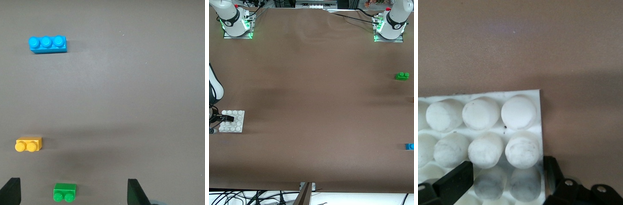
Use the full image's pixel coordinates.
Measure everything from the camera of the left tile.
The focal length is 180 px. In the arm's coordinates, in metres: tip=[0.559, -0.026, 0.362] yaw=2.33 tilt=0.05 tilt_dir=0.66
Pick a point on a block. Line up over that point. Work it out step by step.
Block: at (28, 145)
Going straight down, the gripper lands at: (83, 117)
Offset right in the picture ≈ -0.148 m
Offset up in the picture ≈ -0.061 m
Picture right, in the arm's axes = (cos(yaw), sin(yaw)) = (cos(2.33), sin(2.33)) = (-0.688, 0.725)
Picture up, in the arm's axes = (-sin(yaw), cos(yaw)) = (-0.725, -0.688)
Move = offset right × picture right + offset up × picture up = -0.148 × (-0.688, 0.725) + (-0.061) × (-0.725, -0.688) = (0.146, -0.065) m
New position = tip + move = (0.559, -0.026) + (0.146, -0.065) = (0.705, -0.091) m
Length of the move = √(0.146² + (-0.065)²) = 0.160 m
Lined up to begin with (within 0.02 m)? 0.160 ≥ 0.02, so no
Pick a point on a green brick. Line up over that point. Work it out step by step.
Green brick: at (64, 192)
Going straight down, the gripper lands at: (83, 117)
Offset right in the picture ≈ -0.061 m
Offset up in the picture ≈ -0.210 m
Picture right, in the arm's axes = (cos(yaw), sin(yaw)) = (cos(2.33), sin(2.33)) = (-0.688, 0.725)
Picture up, in the arm's axes = (-sin(yaw), cos(yaw)) = (-0.725, -0.688)
Move = offset right × picture right + offset up × picture up = -0.061 × (-0.688, 0.725) + (-0.210) × (-0.725, -0.688) = (0.194, 0.100) m
New position = tip + move = (0.559, -0.026) + (0.194, 0.100) = (0.753, 0.074) m
Length of the move = √(0.194² + 0.100²) = 0.218 m
Lined up to begin with (within 0.02 m)? 0.218 ≥ 0.02, so no
